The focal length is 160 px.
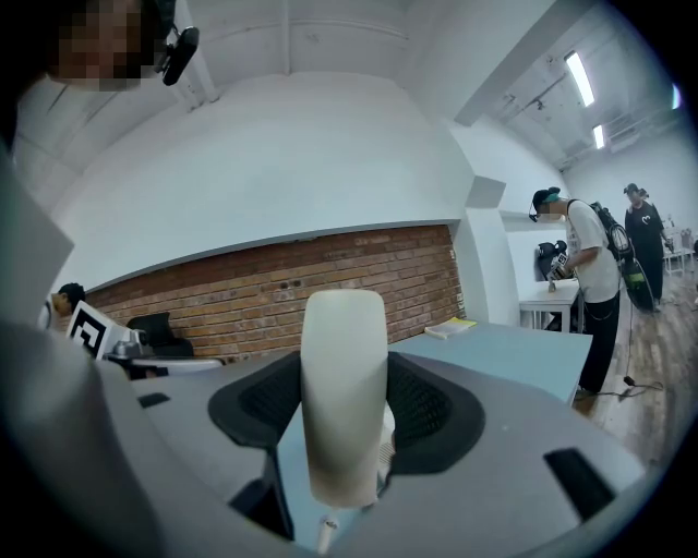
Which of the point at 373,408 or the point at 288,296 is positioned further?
the point at 288,296

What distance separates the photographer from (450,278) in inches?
40.02

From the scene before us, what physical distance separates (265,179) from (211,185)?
1.058ft

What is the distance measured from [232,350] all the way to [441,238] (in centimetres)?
146.8

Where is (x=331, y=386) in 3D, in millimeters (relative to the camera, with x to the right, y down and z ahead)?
(-9, 61, 80)

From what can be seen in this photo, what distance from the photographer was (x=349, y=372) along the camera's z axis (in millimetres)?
82

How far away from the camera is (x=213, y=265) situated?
0.776m

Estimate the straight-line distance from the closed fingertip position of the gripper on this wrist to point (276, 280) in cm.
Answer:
81.6

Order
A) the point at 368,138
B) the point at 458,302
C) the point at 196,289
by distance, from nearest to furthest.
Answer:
the point at 196,289 → the point at 368,138 → the point at 458,302

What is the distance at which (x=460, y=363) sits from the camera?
0.520m

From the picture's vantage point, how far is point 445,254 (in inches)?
40.56

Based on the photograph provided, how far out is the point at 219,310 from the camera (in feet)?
2.492

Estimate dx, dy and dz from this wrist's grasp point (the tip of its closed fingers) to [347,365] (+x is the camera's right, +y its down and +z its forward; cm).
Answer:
(0.7, -0.4, -2.4)

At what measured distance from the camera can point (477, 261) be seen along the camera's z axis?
0.874 metres

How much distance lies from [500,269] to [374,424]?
4.215ft

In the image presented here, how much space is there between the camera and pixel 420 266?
0.984 meters

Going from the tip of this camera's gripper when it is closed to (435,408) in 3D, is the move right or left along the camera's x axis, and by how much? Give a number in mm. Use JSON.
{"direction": "right", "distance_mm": 39}

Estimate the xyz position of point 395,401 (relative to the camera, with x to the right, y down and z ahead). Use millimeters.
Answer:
(26, 70, 76)

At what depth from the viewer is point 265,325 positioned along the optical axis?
31.36 inches

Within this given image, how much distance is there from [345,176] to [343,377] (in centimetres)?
94.0

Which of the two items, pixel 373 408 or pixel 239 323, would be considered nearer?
pixel 373 408

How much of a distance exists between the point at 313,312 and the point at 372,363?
4.5cm

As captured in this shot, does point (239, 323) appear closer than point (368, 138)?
Yes

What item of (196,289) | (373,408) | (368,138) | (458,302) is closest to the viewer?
(373,408)

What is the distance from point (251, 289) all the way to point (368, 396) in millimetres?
895

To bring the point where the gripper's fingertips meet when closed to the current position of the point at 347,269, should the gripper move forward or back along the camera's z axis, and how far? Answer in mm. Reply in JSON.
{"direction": "forward", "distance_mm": 797}

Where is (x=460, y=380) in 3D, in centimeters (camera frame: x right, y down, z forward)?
(4.3, 4.0, 4.9)
